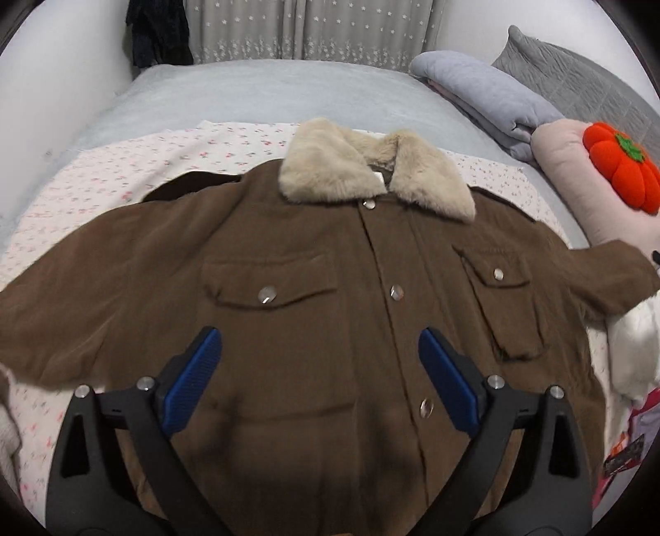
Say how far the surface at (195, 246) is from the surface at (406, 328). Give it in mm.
208
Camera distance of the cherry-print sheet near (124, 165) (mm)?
324
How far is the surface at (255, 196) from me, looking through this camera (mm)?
266
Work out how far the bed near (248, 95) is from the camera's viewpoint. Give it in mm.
554
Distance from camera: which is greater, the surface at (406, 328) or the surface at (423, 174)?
surface at (423, 174)
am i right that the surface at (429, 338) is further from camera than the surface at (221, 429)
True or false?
False
